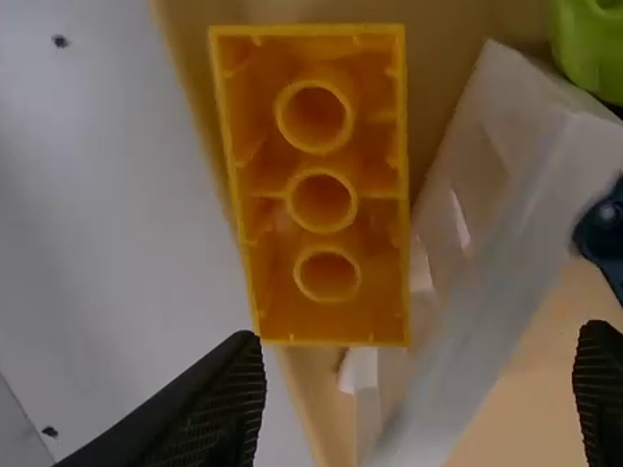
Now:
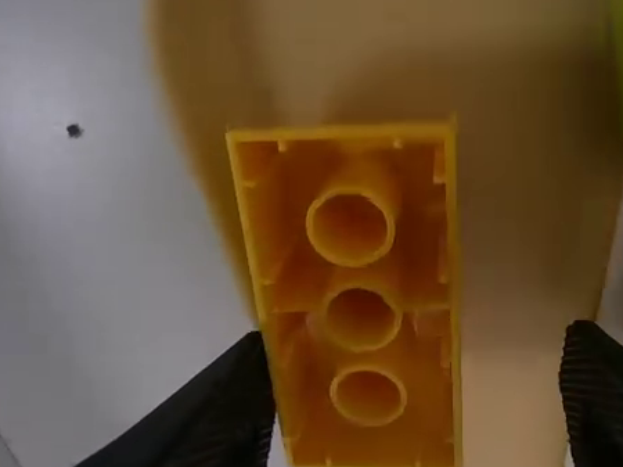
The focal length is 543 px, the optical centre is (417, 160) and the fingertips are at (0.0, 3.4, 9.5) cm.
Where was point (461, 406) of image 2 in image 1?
[409, 281]
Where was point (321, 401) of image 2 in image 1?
[286, 282]
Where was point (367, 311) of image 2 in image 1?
[328, 198]
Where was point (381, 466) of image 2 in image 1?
[338, 340]
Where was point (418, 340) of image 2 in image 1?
[373, 233]
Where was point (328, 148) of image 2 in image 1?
[297, 55]
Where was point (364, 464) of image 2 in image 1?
[323, 339]
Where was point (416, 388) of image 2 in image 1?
[369, 272]
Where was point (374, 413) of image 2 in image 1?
[332, 291]
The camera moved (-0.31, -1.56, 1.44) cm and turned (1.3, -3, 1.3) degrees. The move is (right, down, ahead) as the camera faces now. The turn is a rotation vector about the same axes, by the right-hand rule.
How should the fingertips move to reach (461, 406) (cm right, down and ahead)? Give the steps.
Same point in image 1: (409, 281)
Lens distortion: small
With the camera's turn undone = (409, 281) rotated by (-1.3, 3, -1.3) degrees = (440, 294)
Parallax in y = 294 - 406 = -112 px
Pixels from centre = 294 - 160 = 134 px
Depth = (focal length * move down - pixels from centre * move ahead) / parallax = (543 * (-1.56) - 134 * 1.44) / (-112) = (-847.08 - 192.96) / (-112) = -1040.04 / (-112) = 9.3 cm
Right of the camera = (x - centre x) * depth / focal length = (461 - 417) * 9.3 / 543 = 0.8 cm
Down from the camera = (y - centre y) * depth / focal length = (406 - 160) * 9.3 / 543 = 4.2 cm
From the fingertips = (right, down, depth) - fingertips = (0.8, 4.2, 9.3) - (0.0, 3.4, 9.5) = (0.8, 0.8, -0.2) cm
Between the fingers? yes
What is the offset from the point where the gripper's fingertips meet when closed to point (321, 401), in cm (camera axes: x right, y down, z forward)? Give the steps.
Same point in image 1: (286, 282)
Lens distortion: small
With the camera's turn undone = (286, 282) rotated by (-1.3, 3, -1.3) degrees = (318, 296)
Parallax in y = 296 - 401 = -105 px
Pixels from centre = 296 - 160 = 136 px
Depth = (focal length * move down - pixels from centre * move ahead) / parallax = (543 * (-1.56) - 136 * 1.44) / (-105) = (-847.08 - 195.84) / (-105) = -1042.92 / (-105) = 9.9 cm
Right of the camera = (x - centre x) * depth / focal length = (321 - 417) * 9.9 / 543 = -1.8 cm
Down from the camera = (y - centre y) * depth / focal length = (401 - 160) * 9.9 / 543 = 4.4 cm
From the fingertips = (right, down, depth) - fingertips = (-1.8, 4.4, 9.9) - (0.0, 3.4, 9.5) = (-1.8, 1.0, 0.4) cm
Between the fingers? maybe
